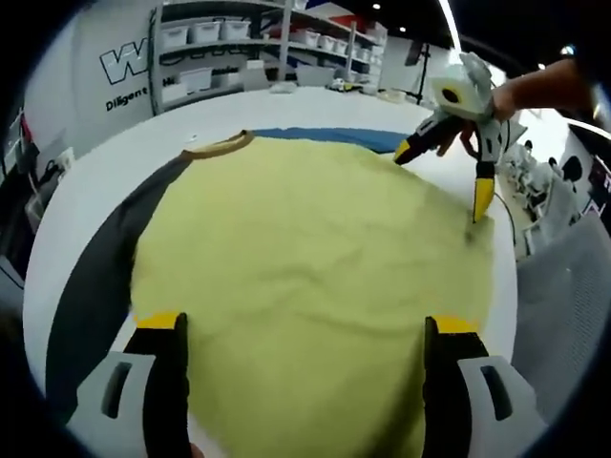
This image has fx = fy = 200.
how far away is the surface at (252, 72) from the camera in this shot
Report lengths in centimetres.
168.4 centimetres.
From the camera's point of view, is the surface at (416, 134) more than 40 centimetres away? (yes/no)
No.
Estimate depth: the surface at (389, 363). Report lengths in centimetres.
9.9 centimetres.
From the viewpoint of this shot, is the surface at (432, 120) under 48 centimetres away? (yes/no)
Yes.
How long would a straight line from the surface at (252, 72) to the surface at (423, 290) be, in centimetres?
245.1 centimetres.
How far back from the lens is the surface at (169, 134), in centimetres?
37.5 centimetres.
